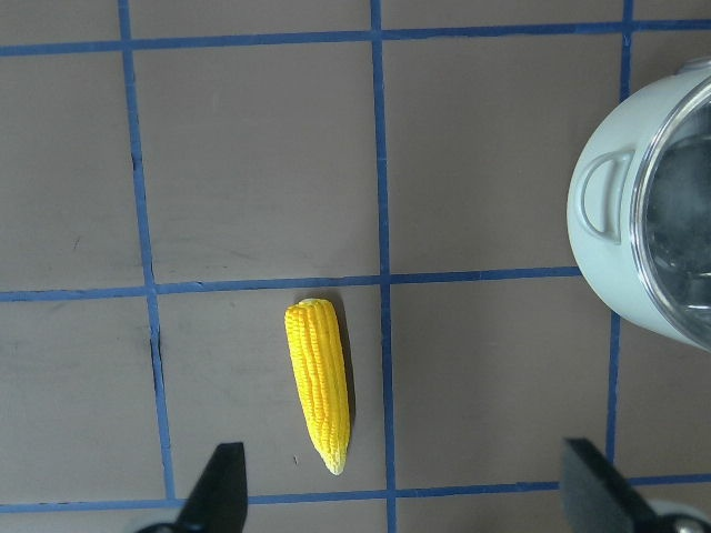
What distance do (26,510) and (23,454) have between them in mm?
65

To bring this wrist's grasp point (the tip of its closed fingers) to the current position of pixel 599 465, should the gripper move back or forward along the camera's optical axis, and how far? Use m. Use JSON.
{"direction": "back", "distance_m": 0.034}

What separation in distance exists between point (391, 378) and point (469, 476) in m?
0.14

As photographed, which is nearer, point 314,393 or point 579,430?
point 314,393

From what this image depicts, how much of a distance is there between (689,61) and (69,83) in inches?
23.70

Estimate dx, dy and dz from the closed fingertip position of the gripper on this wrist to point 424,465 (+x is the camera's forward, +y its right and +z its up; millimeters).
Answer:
(395, 58, -158)

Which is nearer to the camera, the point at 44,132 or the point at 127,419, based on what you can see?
the point at 44,132

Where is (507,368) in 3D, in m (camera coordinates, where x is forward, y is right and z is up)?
(0.540, 0.154, -0.108)

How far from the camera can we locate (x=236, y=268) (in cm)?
52.2

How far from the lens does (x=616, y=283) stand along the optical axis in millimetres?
440

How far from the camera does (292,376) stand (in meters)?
0.54

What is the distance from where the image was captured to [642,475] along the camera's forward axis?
560 mm

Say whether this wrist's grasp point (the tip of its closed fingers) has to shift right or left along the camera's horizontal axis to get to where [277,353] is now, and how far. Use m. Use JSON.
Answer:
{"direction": "left", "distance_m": 0.099}

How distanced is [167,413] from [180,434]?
0.03m

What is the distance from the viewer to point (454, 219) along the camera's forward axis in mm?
518

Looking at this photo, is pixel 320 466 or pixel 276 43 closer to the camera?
pixel 276 43

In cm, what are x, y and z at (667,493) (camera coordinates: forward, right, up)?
(56.3, 33.8, -25.1)

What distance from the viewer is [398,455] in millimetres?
553

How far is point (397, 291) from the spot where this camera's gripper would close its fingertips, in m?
0.37

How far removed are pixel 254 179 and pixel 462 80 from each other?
225 millimetres

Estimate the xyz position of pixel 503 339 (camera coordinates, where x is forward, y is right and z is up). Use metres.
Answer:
(0.536, 0.150, -0.077)

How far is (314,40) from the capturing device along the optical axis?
49.2cm

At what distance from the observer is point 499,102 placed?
0.50 m

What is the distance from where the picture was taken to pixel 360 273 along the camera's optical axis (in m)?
0.53

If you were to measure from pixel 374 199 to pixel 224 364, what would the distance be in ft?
0.76
